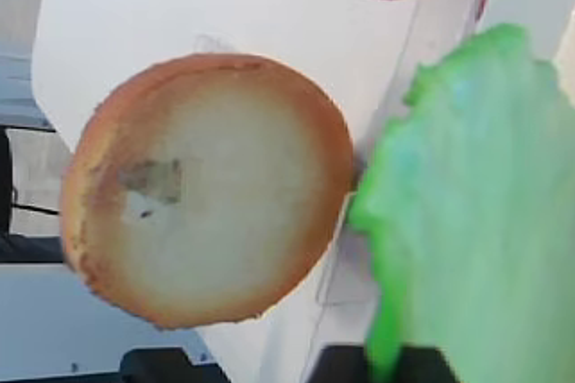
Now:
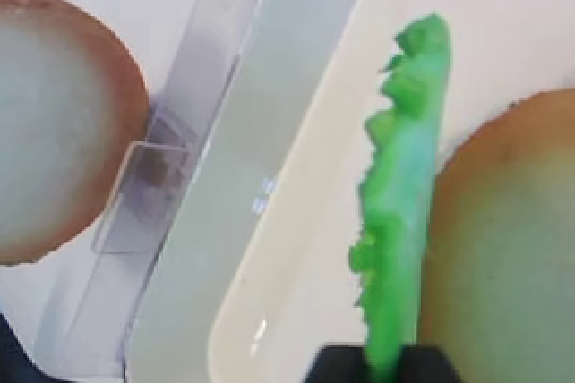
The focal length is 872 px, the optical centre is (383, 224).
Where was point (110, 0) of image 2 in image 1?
[304, 56]
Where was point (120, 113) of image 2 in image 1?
[329, 164]
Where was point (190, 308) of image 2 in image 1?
hidden
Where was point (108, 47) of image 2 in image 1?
[315, 101]
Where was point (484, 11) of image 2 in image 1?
out of view
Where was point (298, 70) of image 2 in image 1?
hidden
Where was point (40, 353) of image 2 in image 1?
out of view
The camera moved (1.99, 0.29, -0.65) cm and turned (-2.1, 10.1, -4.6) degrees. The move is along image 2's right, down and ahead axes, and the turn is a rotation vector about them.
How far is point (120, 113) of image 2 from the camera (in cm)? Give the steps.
Same point in image 1: (329, 164)
Lens distortion: small
Without the rotation = (329, 164) rotated by (2.1, -10.1, 4.6) degrees = (178, 119)
Shift in x = 178 - 120 = 58 px
Pixels from centre = 178 - 383 = -205 px
Depth = (focal length * move right - pixels from centre * move ahead) / shift = (872 * 1.99 - (-205) * (-0.65)) / 58 = (1735.28 - 133.25) / 58 = 1602.03 / 58 = 27.6 cm
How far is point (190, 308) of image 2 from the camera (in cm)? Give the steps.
Same point in image 1: hidden, so can't triangulate
Depth by eye ≈ 27.4 cm
